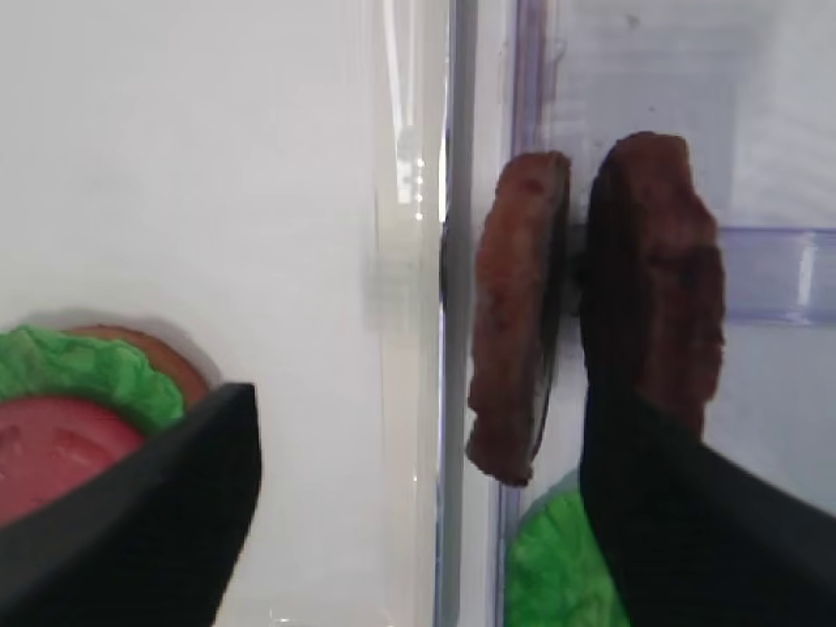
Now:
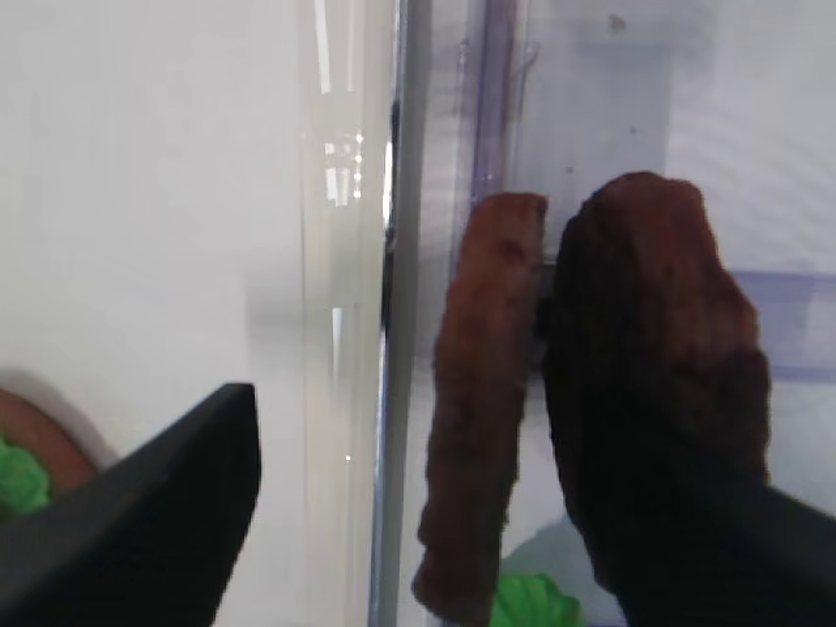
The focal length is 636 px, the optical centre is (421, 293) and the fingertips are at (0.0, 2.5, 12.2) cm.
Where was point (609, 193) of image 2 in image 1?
[617, 149]
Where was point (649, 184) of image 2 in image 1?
[645, 138]
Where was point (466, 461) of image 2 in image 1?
[500, 334]
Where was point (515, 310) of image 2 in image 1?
[534, 227]
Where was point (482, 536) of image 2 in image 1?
[515, 397]
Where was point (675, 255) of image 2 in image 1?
[654, 180]
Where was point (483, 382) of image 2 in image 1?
[510, 276]
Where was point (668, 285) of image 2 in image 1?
[647, 202]
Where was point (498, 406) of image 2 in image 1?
[521, 292]
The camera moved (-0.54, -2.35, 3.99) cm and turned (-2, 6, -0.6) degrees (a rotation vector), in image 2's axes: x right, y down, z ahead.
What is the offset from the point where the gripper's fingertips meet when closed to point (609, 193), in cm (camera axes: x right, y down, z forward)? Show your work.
Match in image 1: (617, 149)
Lens distortion: small
Without the rotation = (617, 149) rotated by (2, -6, 0.6) degrees = (549, 131)
Disparity in y = 131 - 193 = -62 px
Pixels from centre = 131 - 293 = -162 px
Depth = (focal length * move down - pixels from centre * move ahead) / disparity = (636 * (-2.35) - (-162) * 3.99) / (-62) = (-1494.6 - (-646.38)) / (-62) = -848.22 / (-62) = 13.7 cm
Right of the camera = (x - centre x) * depth / focal length = (609 - 421) * 13.7 / 636 = 4.0 cm
Down from the camera = (y - centre y) * depth / focal length = (193 - 293) * 13.7 / 636 = -2.2 cm
From the fingertips = (right, down, depth) - fingertips = (4.0, -2.2, 13.7) - (0.0, 2.5, 12.2) = (4.0, -4.7, 1.5) cm
If I closed now, would that point be between the fingertips? no
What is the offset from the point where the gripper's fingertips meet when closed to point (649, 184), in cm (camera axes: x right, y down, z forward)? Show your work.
Match in image 1: (645, 138)
Lens distortion: small
Without the rotation = (645, 138) rotated by (2, -6, 0.6) degrees = (576, 121)
Disparity in x = 576 - 649 = -73 px
Pixels from centre = 576 - 421 = 155 px
Depth = (focal length * move right - pixels from centre * move ahead) / disparity = (636 * (-0.54) - 155 * 3.99) / (-73) = (-343.44 - 618.45) / (-73) = -961.89 / (-73) = 13.2 cm
Right of the camera = (x - centre x) * depth / focal length = (649 - 421) * 13.2 / 636 = 4.7 cm
Down from the camera = (y - centre y) * depth / focal length = (184 - 293) * 13.2 / 636 = -2.3 cm
From the fingertips = (right, down, depth) - fingertips = (4.7, -2.3, 13.2) - (0.0, 2.5, 12.2) = (4.7, -4.8, 1.0) cm
If I closed now, would that point be between the fingertips? no
